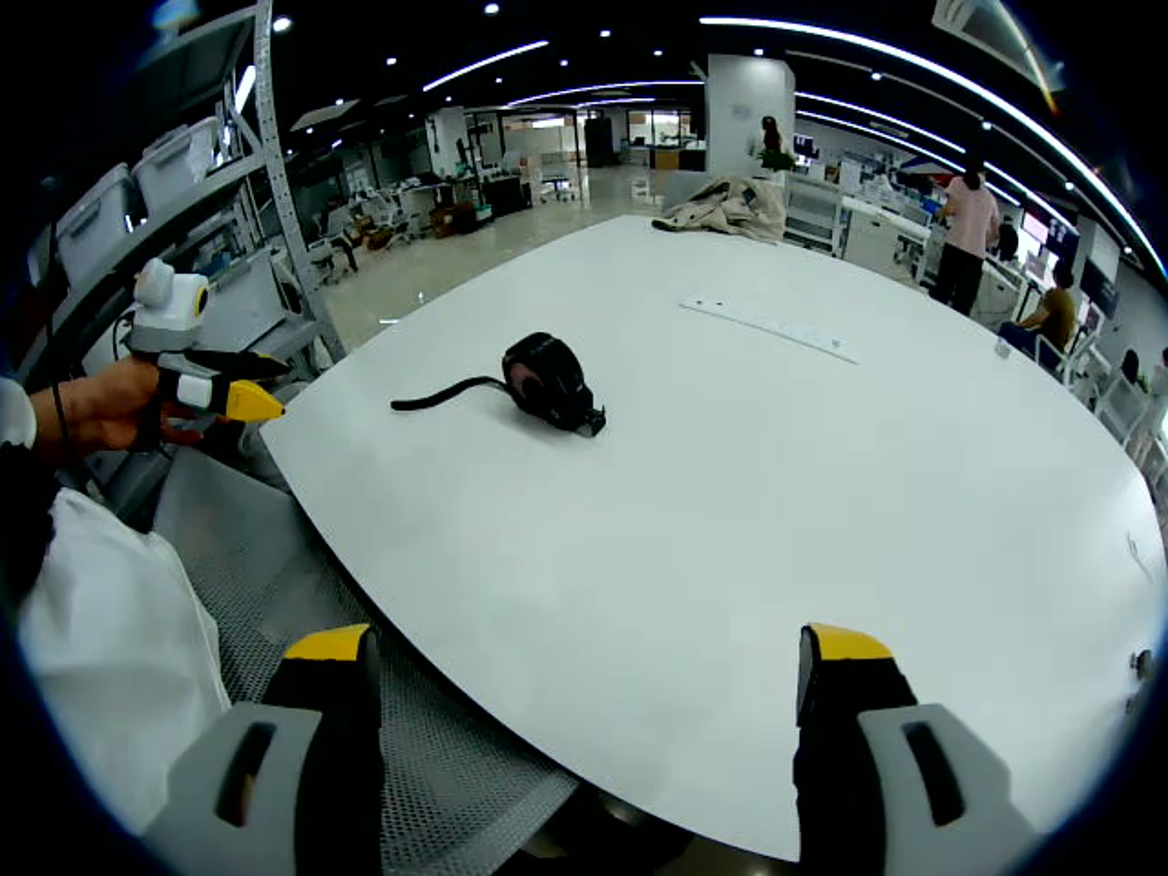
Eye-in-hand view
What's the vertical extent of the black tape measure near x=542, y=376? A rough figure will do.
8 centimeters
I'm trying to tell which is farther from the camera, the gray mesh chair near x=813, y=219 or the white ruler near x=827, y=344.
The gray mesh chair
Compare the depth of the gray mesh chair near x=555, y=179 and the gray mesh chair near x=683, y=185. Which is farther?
The gray mesh chair near x=555, y=179
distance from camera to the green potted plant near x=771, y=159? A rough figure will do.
244 centimeters
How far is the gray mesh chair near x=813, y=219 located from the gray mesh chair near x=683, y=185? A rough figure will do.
188 centimeters
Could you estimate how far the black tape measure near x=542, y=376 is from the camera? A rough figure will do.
35 centimeters
